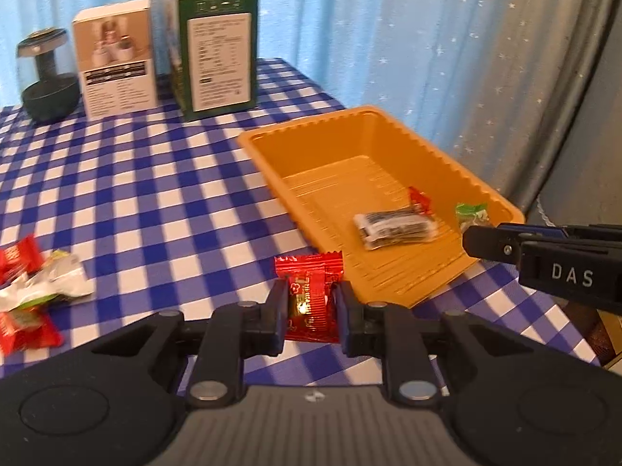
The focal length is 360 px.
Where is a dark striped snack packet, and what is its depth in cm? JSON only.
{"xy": [395, 226], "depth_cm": 36.4}
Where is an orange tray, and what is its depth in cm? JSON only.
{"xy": [276, 147], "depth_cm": 42.2}
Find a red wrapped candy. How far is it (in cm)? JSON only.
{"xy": [309, 296], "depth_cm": 14.4}
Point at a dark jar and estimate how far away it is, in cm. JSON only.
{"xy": [47, 78], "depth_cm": 48.5}
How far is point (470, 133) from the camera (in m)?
1.15
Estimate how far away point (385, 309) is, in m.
0.10
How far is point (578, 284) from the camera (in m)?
0.10
